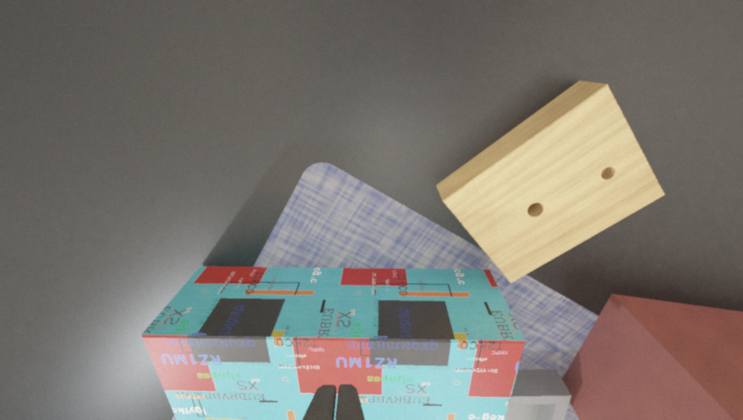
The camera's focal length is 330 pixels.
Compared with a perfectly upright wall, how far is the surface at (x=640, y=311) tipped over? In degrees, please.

0

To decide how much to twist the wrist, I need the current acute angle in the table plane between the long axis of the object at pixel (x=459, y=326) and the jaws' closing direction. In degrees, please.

0

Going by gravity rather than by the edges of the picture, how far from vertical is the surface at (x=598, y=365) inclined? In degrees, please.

0

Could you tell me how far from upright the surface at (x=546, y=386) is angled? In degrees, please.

0

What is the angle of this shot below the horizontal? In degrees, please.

65

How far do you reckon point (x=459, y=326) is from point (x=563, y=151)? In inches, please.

3.4

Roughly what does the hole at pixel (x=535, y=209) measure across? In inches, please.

0.3

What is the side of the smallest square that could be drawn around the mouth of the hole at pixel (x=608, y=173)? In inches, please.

0.2

